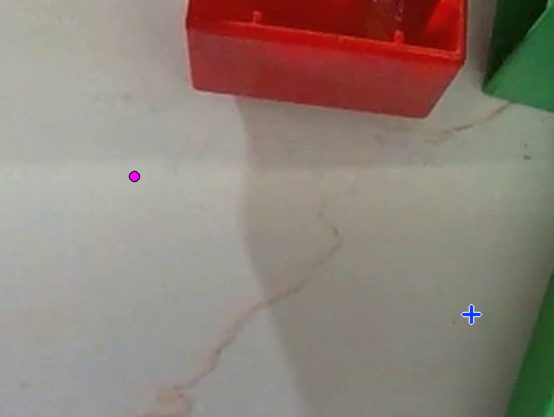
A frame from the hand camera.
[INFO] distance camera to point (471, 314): 10.3 centimetres
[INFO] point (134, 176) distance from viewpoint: 10.5 centimetres
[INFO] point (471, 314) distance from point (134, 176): 4.8 centimetres
